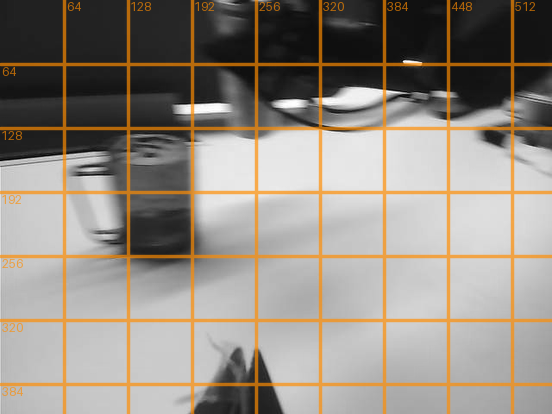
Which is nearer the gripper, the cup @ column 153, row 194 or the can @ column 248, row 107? The cup.
